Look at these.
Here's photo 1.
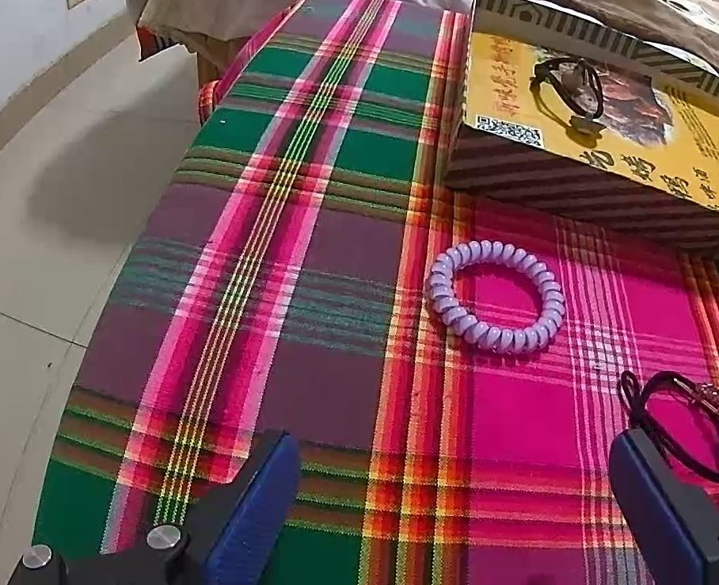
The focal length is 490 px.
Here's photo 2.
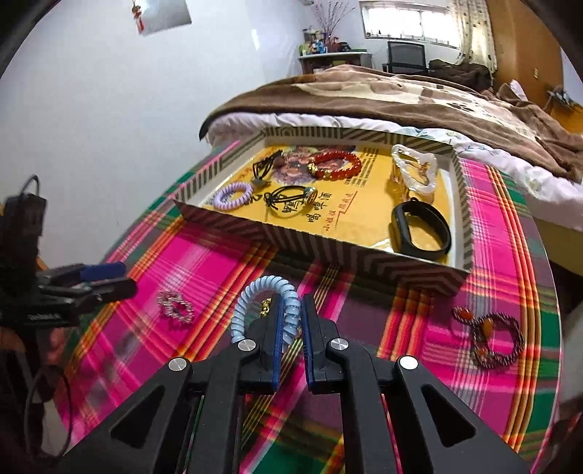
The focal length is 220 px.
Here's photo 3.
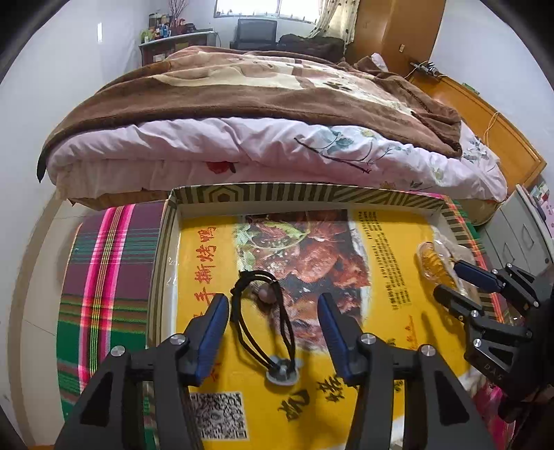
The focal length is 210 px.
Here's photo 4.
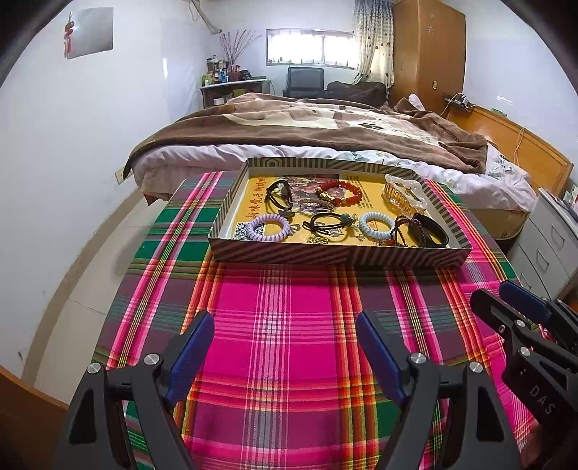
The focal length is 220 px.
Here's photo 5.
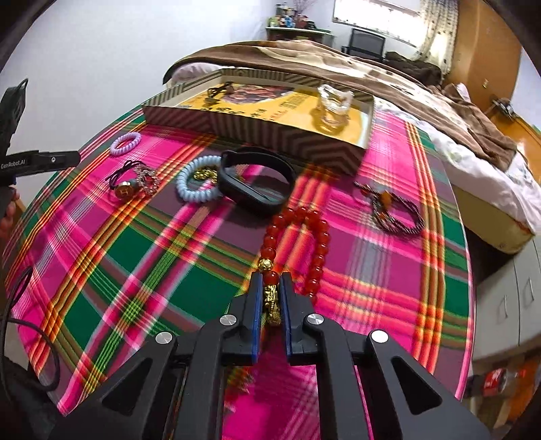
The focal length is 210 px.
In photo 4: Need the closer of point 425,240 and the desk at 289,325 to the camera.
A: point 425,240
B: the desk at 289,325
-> B
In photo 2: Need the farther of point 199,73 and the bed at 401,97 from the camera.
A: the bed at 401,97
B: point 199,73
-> B
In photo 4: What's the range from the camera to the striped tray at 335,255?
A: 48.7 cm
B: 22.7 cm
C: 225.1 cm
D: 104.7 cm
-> B
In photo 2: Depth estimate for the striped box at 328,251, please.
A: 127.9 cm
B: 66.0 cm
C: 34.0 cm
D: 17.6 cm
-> D
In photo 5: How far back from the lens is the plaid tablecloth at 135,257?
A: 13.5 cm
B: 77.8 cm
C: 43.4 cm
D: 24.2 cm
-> A
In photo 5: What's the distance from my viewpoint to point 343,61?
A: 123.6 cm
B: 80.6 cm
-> B
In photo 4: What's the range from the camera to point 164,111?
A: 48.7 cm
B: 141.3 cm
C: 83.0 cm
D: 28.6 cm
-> B
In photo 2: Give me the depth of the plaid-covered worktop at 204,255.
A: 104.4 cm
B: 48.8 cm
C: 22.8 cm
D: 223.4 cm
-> C
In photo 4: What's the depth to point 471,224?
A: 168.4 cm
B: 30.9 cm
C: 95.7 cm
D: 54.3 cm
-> B
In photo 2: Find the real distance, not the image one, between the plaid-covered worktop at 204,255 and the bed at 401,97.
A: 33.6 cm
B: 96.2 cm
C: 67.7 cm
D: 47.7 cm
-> B
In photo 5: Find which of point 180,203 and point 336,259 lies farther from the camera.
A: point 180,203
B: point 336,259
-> A
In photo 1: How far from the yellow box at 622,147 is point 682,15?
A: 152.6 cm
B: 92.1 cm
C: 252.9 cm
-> B
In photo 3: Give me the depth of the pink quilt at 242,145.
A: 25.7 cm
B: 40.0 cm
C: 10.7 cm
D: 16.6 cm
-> B
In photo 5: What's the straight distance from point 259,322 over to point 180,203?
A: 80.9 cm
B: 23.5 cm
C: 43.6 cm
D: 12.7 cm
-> D
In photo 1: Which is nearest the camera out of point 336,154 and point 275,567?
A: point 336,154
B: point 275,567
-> B
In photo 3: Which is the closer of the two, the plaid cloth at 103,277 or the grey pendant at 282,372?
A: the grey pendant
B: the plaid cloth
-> A
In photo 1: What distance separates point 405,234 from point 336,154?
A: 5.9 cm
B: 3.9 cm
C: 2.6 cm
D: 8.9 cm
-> A
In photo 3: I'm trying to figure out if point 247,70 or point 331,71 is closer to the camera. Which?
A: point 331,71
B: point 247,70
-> B
